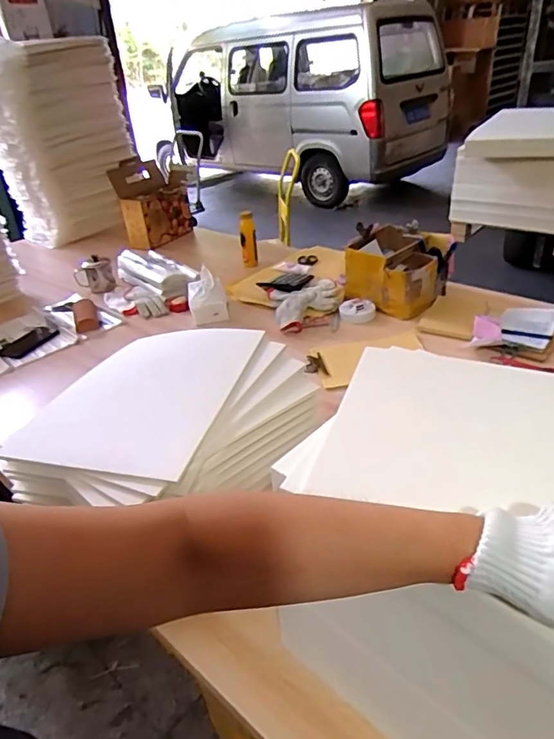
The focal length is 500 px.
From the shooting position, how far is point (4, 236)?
1.632m

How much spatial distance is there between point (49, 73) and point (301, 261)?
1036 millimetres

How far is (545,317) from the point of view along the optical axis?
1232 mm

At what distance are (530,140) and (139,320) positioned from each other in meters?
1.828

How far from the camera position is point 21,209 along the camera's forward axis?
6.948 ft

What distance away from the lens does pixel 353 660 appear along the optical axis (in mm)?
542

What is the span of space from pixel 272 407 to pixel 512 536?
17.87 inches

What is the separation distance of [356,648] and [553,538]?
30.7cm

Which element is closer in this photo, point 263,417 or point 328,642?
point 328,642

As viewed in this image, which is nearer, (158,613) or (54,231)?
(158,613)

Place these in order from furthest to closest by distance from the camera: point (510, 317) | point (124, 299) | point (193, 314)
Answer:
1. point (124, 299)
2. point (193, 314)
3. point (510, 317)

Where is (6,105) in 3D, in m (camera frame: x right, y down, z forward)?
(-0.954, -0.933, 1.776)

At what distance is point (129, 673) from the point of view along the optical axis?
1.434m

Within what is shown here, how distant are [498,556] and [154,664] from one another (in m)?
1.426

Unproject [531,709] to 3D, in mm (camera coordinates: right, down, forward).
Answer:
(181, 242, 359)

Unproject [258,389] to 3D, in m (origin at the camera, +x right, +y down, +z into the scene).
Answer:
(-0.029, 0.031, 0.760)

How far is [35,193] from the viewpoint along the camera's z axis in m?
2.035

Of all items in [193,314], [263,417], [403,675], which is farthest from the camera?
[193,314]

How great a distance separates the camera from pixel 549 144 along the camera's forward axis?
2105 mm

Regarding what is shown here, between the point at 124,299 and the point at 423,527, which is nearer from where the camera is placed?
the point at 423,527

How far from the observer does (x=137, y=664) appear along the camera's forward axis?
1.441m

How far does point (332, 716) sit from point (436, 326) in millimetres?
871

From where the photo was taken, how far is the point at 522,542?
31.3cm
